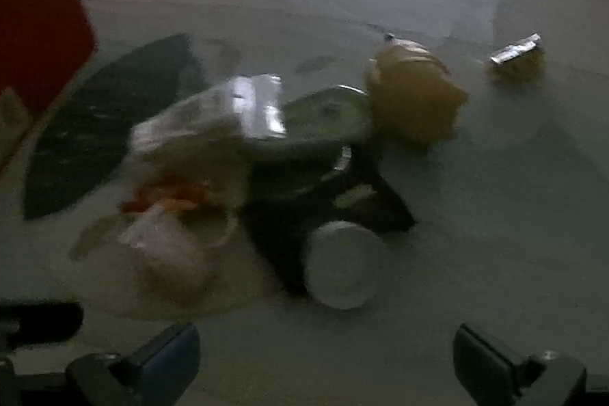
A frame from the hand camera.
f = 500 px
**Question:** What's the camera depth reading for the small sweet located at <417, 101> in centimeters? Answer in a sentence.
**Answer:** I'd say 26.3 cm.

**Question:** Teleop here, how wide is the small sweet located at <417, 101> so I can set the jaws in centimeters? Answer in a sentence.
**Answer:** It's about 5.6 cm across.

